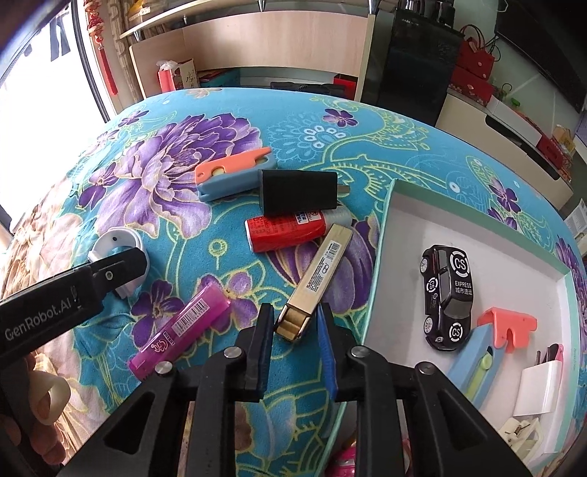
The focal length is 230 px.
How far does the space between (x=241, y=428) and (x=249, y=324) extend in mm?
65

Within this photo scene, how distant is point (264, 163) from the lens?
0.567ft

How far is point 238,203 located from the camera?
0.577ft

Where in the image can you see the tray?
(382, 264)

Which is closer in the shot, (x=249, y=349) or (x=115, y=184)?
(x=249, y=349)

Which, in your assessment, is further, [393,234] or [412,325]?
[393,234]

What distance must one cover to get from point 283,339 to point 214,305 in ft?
0.148

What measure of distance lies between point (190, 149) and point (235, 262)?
15.7 centimetres

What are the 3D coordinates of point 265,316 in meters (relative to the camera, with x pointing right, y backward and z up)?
(-0.013, -0.104, -0.030)

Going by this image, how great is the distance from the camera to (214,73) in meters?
1.078

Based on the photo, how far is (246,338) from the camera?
9.0cm

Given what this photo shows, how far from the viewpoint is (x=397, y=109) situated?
0.895 meters

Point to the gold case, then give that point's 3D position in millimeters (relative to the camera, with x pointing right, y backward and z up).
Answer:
(316, 283), at (14, -128, -18)

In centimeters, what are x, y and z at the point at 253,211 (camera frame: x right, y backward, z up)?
(-3.0, -17.2, 3.2)

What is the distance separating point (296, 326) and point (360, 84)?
3.022ft

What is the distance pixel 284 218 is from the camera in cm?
14.7

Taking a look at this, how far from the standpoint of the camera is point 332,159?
0.202 metres

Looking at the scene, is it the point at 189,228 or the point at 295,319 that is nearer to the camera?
the point at 295,319

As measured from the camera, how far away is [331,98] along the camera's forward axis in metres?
0.272
